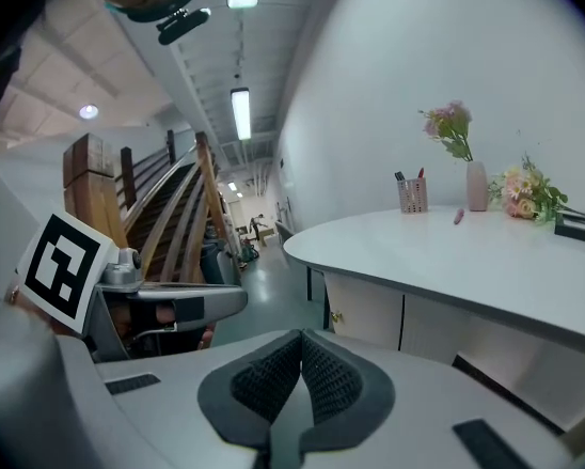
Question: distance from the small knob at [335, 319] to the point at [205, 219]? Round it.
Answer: Looks like 8ft.

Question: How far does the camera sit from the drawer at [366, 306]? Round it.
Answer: Roughly 1ft from the viewpoint.

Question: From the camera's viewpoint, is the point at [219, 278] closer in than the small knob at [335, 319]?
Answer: Nope

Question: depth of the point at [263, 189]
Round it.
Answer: That's 15ft.

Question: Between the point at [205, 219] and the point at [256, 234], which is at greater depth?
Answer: The point at [256, 234], I'd say.

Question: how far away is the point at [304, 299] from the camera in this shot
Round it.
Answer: Depth: 5ft.

